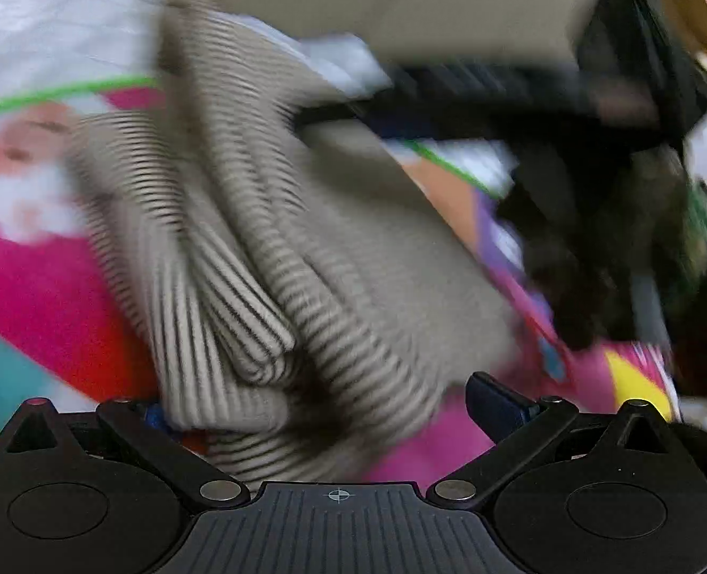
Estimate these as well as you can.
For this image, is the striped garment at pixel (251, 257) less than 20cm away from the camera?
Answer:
Yep
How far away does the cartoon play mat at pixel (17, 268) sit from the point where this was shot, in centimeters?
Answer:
11.6cm
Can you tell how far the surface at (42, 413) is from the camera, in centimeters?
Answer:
7.2cm
